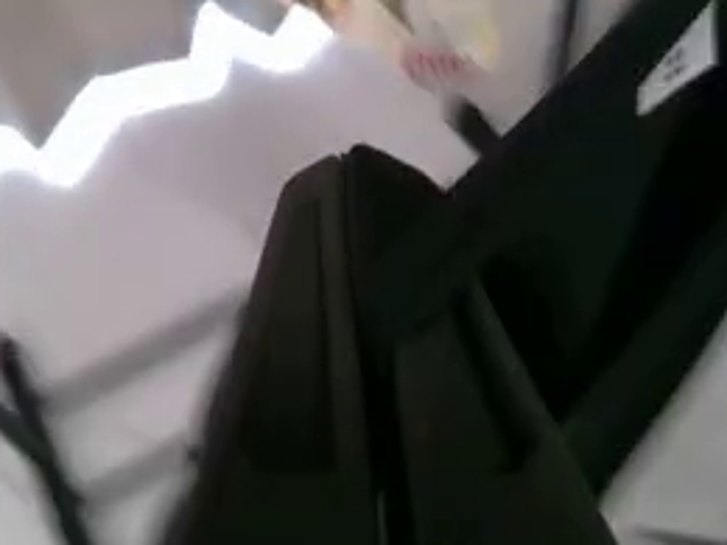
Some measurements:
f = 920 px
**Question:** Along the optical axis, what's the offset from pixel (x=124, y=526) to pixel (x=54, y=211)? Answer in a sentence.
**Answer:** Taking pixel (x=124, y=526) as the reference, pixel (x=54, y=211) is farther away by 0.20 m.

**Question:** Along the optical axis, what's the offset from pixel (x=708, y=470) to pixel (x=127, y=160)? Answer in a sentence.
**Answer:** Taking pixel (x=708, y=470) as the reference, pixel (x=127, y=160) is farther away by 0.19 m.

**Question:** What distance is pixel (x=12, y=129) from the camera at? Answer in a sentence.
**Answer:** The estimated depth of pixel (x=12, y=129) from the camera is 1.25 m.

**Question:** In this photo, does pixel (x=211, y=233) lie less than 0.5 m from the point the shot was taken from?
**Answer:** no

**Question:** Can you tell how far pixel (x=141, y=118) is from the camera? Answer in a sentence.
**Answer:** From where the picture was taken, pixel (x=141, y=118) is about 1.31 m away.

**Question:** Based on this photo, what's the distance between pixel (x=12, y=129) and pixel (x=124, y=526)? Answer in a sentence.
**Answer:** The real-world distance between pixel (x=12, y=129) and pixel (x=124, y=526) is approximately 0.59 m.

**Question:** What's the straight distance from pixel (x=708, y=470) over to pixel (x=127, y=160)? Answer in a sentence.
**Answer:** Pixel (x=127, y=160) lies at a distance from pixel (x=708, y=470) of about 0.85 m.

